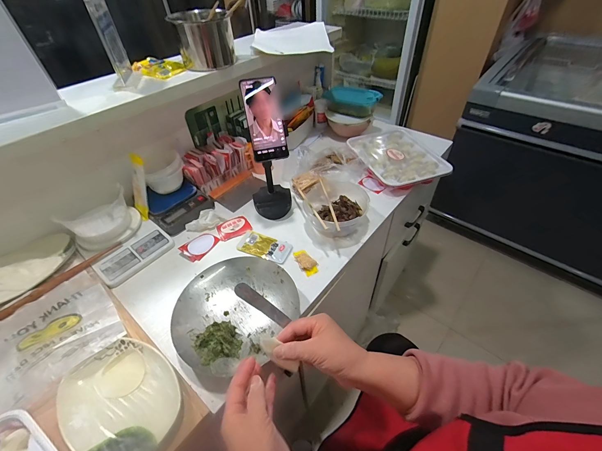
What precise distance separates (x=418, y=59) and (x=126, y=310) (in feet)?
5.76

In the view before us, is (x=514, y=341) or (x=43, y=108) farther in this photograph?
(x=514, y=341)

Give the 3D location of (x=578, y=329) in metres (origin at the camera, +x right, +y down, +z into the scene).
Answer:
(1.445, 0.539, 1.449)

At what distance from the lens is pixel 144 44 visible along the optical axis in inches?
78.98

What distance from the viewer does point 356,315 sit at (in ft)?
4.63

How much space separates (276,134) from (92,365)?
518mm

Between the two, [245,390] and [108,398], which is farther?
[108,398]

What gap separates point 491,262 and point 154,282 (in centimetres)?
181.5

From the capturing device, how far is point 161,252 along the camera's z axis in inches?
25.59

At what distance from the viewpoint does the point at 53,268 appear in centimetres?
60.5

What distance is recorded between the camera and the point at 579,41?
5.167ft

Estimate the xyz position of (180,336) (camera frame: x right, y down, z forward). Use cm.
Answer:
(-20.7, 19.1, 47.8)

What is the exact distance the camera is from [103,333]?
0.47 m

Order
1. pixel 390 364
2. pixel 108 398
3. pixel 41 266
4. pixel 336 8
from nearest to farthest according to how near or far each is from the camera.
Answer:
pixel 390 364 < pixel 108 398 < pixel 41 266 < pixel 336 8

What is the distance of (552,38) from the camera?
1485 mm

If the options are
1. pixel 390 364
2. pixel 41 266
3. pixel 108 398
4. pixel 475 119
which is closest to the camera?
pixel 390 364

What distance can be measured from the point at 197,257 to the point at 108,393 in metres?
0.29

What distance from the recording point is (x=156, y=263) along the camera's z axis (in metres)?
0.63

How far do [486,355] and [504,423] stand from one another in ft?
3.91

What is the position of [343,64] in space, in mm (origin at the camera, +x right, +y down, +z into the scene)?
(284, -1073, 1858)

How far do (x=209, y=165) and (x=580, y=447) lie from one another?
82.9 cm

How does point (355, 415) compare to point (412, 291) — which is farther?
point (412, 291)

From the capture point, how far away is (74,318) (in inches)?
20.43
